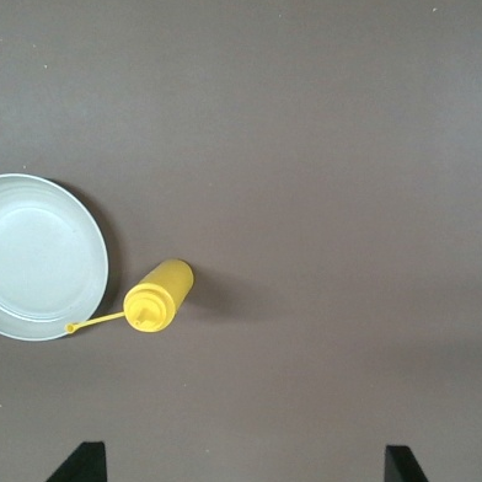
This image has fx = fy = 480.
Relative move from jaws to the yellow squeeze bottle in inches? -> 4.1 inches left / 0.3 inches up / 10.6 inches forward
